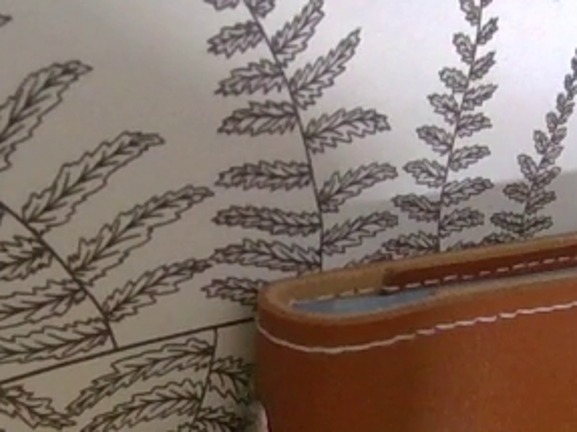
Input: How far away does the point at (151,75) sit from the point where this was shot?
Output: approx. 0.073 m
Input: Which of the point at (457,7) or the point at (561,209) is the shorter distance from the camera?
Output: the point at (457,7)
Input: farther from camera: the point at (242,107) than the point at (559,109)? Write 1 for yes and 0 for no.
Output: 0
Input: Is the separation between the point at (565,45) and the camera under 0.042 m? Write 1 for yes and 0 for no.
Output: 0
